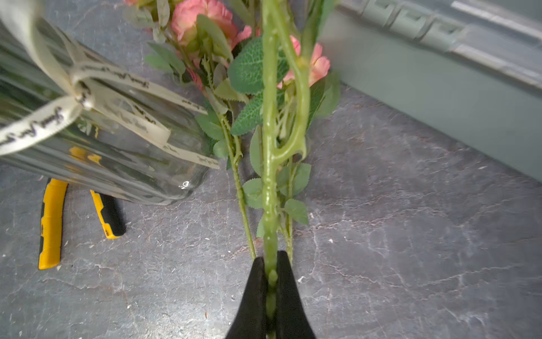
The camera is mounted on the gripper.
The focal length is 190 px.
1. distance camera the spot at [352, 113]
The depth is 22.6 cm.
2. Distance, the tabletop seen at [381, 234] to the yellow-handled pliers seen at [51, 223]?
Just about 36.6 cm.
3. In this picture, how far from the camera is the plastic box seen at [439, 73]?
Roughly 14.6 cm.
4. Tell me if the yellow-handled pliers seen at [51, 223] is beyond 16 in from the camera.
no
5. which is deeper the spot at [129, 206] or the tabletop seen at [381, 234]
The spot at [129, 206] is the more distant one.
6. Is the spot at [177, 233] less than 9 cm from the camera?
no
